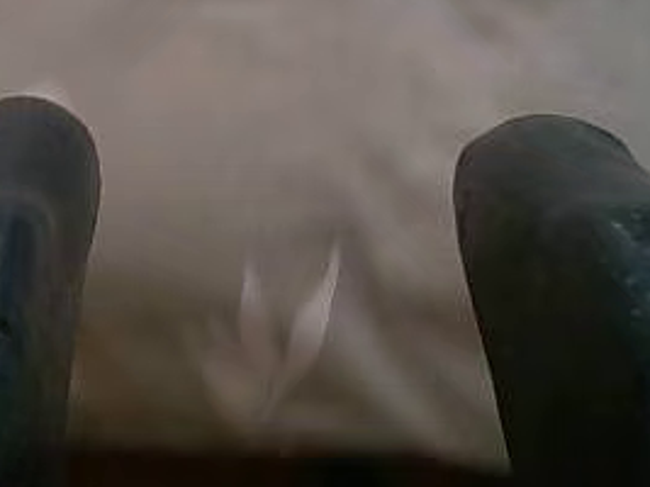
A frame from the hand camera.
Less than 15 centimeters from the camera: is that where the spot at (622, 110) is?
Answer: no
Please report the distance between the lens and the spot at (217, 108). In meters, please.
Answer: 0.286 meters
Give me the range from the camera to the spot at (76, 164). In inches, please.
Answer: 3.6 inches
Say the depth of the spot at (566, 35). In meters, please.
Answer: 0.297 meters
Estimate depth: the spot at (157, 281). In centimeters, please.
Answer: 28.6 centimeters
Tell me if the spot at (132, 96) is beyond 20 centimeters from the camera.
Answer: yes
